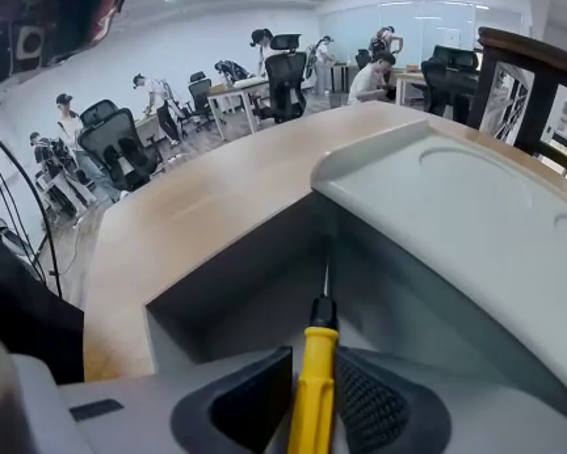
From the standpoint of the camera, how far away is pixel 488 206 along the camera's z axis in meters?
0.08

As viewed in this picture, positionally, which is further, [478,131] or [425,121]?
[478,131]

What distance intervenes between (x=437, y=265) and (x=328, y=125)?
0.44 metres

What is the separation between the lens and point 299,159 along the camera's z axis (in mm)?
317

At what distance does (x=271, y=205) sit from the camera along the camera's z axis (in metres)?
0.24

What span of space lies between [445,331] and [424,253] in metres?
0.07

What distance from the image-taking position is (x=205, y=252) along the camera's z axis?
0.21 metres

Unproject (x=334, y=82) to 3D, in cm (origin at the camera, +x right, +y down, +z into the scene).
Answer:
(108.5, -347.1, 408.5)

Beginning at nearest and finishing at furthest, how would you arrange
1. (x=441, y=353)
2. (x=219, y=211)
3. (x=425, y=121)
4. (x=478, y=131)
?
(x=441, y=353), (x=425, y=121), (x=219, y=211), (x=478, y=131)

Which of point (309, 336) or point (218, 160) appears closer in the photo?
point (309, 336)

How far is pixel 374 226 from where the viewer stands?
0.315ft

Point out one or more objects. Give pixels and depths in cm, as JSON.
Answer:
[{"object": "open box", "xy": [243, 289], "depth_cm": 13.9}, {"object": "yellow screwdriver", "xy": [311, 416], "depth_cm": 7.7}]

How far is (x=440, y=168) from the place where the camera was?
11.2cm

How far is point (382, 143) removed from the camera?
0.443 feet

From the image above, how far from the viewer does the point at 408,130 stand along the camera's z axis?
0.473 feet

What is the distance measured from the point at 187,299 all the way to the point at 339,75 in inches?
213.61

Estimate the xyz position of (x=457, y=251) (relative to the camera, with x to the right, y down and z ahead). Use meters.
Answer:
(0.080, 0.010, 0.070)

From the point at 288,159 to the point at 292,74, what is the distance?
6.744 ft
